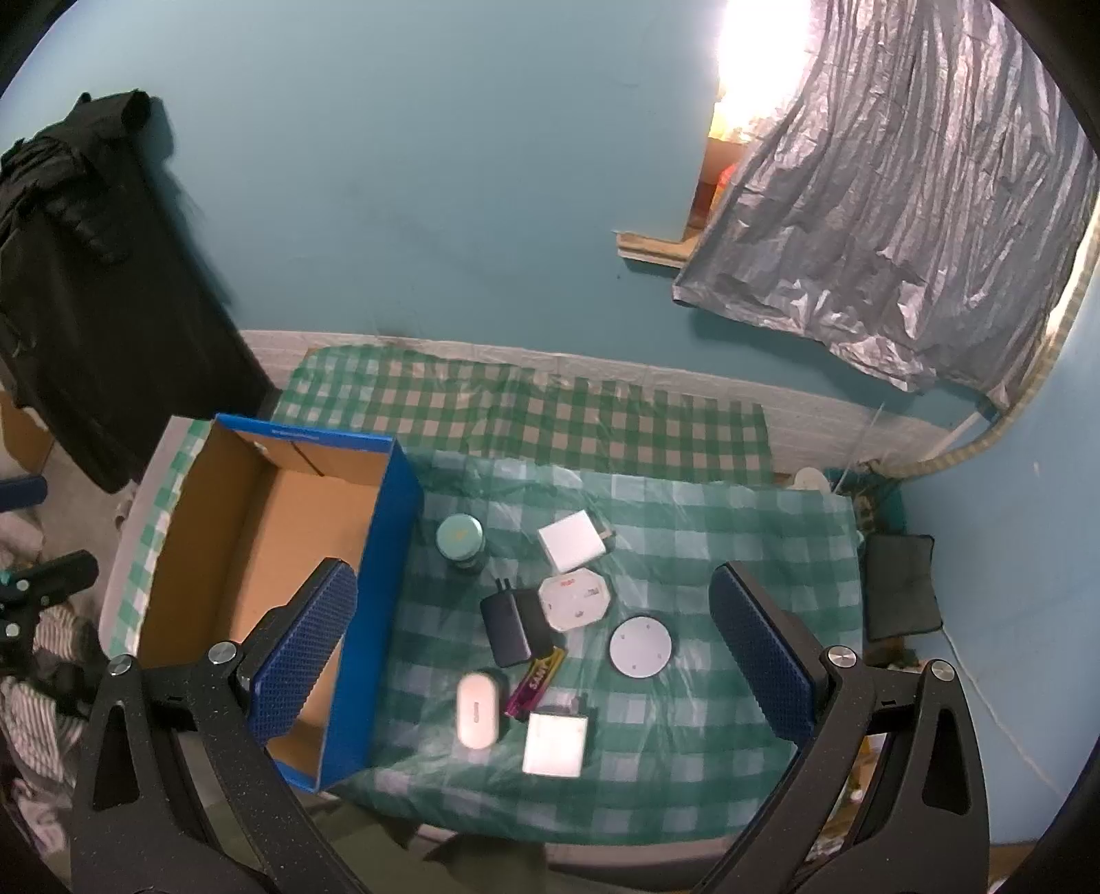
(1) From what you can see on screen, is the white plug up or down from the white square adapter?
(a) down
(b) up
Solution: b
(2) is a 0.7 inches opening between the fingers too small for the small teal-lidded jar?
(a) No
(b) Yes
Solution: b
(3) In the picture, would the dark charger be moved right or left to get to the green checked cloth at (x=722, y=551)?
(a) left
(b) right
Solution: b
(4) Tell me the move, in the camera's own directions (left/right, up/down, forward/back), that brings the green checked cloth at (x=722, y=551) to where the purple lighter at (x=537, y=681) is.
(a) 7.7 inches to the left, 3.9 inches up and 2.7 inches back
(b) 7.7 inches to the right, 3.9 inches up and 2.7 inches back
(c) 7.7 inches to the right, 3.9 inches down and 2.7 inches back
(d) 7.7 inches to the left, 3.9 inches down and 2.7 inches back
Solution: d
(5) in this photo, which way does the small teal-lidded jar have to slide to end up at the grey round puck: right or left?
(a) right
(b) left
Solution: a
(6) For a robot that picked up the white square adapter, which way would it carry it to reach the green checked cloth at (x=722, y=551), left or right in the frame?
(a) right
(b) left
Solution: a
